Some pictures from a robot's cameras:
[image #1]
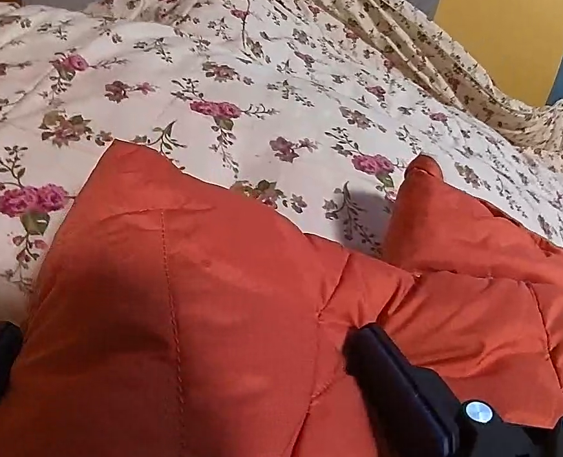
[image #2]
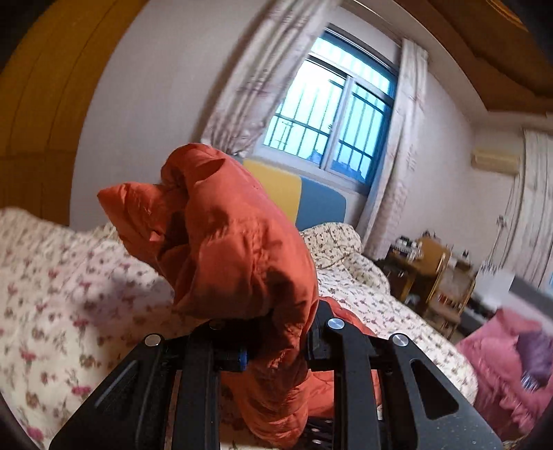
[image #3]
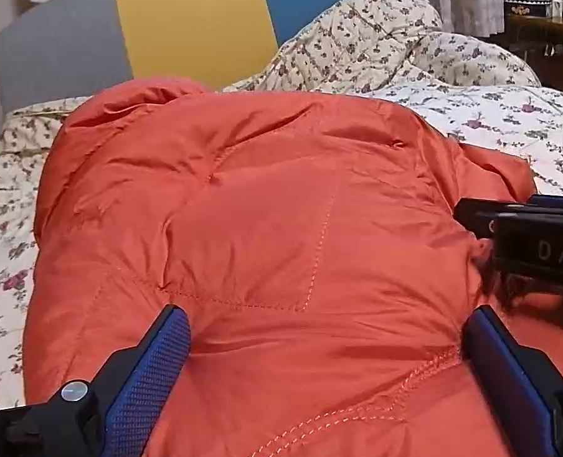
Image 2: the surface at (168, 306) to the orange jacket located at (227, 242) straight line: 37 cm.
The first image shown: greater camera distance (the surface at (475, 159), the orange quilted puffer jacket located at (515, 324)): The surface at (475, 159).
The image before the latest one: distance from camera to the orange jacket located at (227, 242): 7 cm.
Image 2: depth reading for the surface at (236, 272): 7 cm.
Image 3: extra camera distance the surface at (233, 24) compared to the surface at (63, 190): 70 cm.
